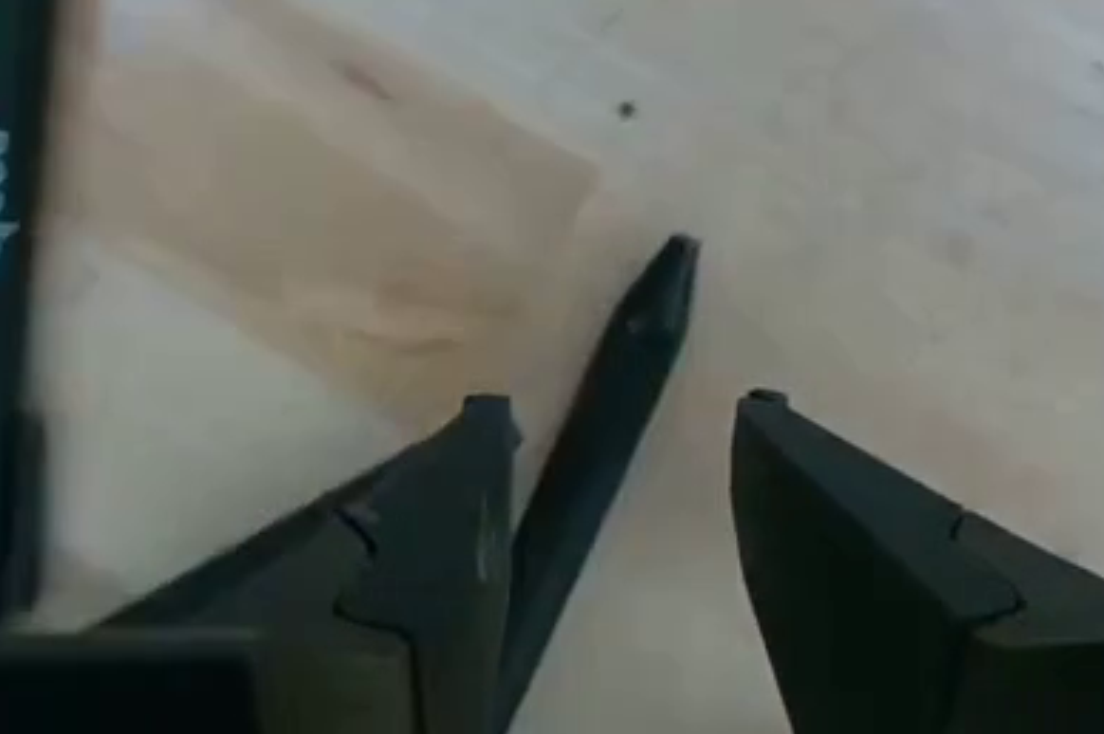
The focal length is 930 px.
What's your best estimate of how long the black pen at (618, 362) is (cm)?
It's about 6.2 cm long.
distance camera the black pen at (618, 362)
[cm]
11.8 cm.
